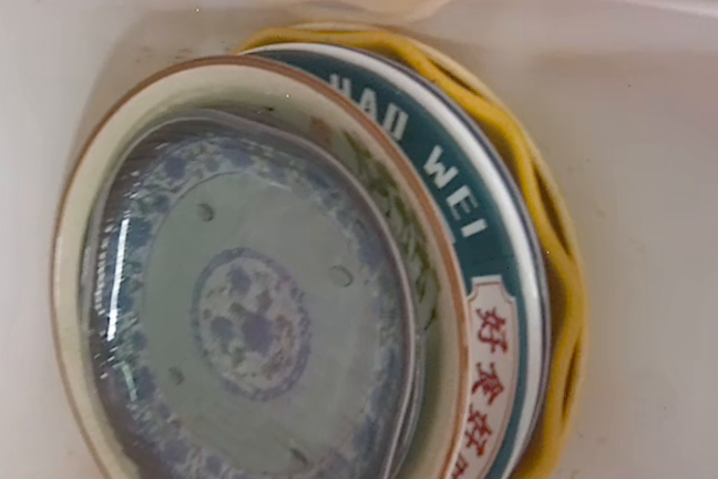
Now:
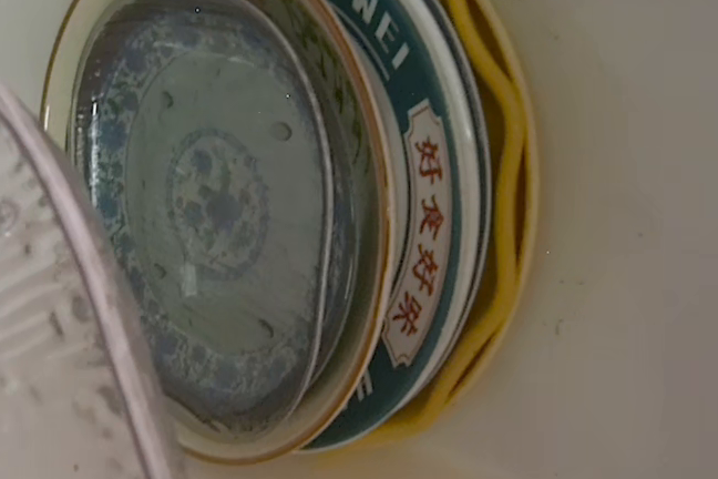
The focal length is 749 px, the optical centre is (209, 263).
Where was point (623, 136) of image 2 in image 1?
[656, 316]
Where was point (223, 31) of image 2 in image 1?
[283, 165]
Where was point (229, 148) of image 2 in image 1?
[272, 273]
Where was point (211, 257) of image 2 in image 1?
[237, 374]
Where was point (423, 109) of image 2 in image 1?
[493, 281]
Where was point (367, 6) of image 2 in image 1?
[443, 172]
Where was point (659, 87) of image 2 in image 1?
[696, 278]
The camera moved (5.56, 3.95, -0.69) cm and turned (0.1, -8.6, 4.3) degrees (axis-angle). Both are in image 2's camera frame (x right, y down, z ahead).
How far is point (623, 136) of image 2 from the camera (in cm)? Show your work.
Same point in image 1: (656, 316)
Lens distortion: small, but non-square pixels can throw off triangulation
Depth ≈ 22.4 cm
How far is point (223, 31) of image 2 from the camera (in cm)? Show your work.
Same point in image 1: (283, 165)
Lens distortion: small, but non-square pixels can throw off triangulation
Depth ≈ 25.3 cm
